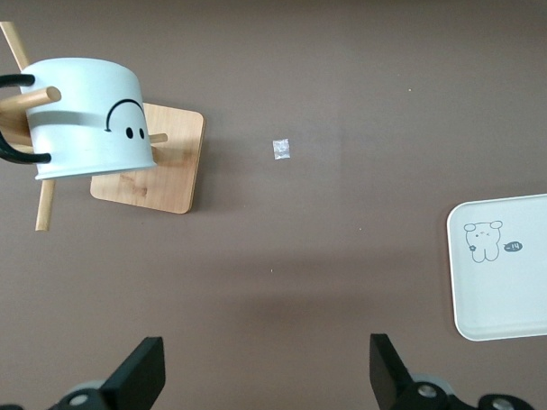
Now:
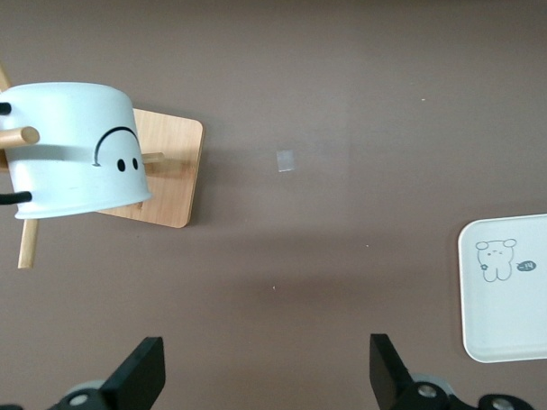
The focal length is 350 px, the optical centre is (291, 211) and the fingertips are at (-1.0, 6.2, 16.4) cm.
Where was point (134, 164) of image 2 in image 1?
[140, 134]
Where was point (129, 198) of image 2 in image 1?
[136, 163]
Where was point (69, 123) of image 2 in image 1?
[85, 93]
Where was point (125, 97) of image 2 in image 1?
[133, 75]
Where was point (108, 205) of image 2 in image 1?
[117, 167]
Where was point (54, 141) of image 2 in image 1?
[71, 108]
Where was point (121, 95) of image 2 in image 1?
[130, 73]
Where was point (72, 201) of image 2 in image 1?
[86, 161]
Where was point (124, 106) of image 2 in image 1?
[132, 82]
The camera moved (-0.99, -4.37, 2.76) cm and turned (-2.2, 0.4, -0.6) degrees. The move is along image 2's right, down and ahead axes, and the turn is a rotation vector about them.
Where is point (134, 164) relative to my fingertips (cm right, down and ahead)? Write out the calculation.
In image 1: (140, 134)
Lens distortion: small
Corrected for the turn = (140, 134) rotated by (2.2, -0.4, 0.6) degrees = (137, 118)
Parallax in y = 118 - 164 = -46 px
Pixels from centre = 118 - 211 = -93 px
Depth = (focal length * move down - pixels from centre * move ahead) / parallax = (350 * (-4.37) - (-93) * 2.76) / (-46) = (-1529.5 - (-256.68)) / (-46) = -1272.82 / (-46) = 27.7 cm
Right of the camera = (x - centre x) * depth / focal length = (134 - 291) * 27.7 / 350 = -12.4 cm
Down from the camera = (y - centre y) * depth / focal length = (164 - 211) * 27.7 / 350 = -3.7 cm
From the fingertips = (right, down, depth) - fingertips = (-12.4, -3.7, 27.7) - (-1.0, 6.2, 16.4) = (-11.4, -9.9, 11.3) cm
Would the fingertips close on that exact spot? no
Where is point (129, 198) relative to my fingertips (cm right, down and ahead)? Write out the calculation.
In image 1: (136, 163)
Lens distortion: small
Corrected for the turn = (136, 163) rotated by (2.2, -0.4, 0.6) degrees = (133, 147)
Parallax in y = 147 - 198 = -51 px
Pixels from centre = 147 - 211 = -64 px
Depth = (focal length * move down - pixels from centre * move ahead) / parallax = (350 * (-4.37) - (-64) * 2.76) / (-51) = (-1529.5 - (-176.64)) / (-51) = -1352.86 / (-51) = 26.5 cm
Right of the camera = (x - centre x) * depth / focal length = (129 - 291) * 26.5 / 350 = -12.3 cm
Down from the camera = (y - centre y) * depth / focal length = (198 - 211) * 26.5 / 350 = -1.0 cm
From the fingertips = (right, down, depth) - fingertips = (-12.3, -1.0, 26.5) - (-1.0, 6.2, 16.4) = (-11.3, -7.2, 10.1) cm
Would the fingertips close on that exact spot? no
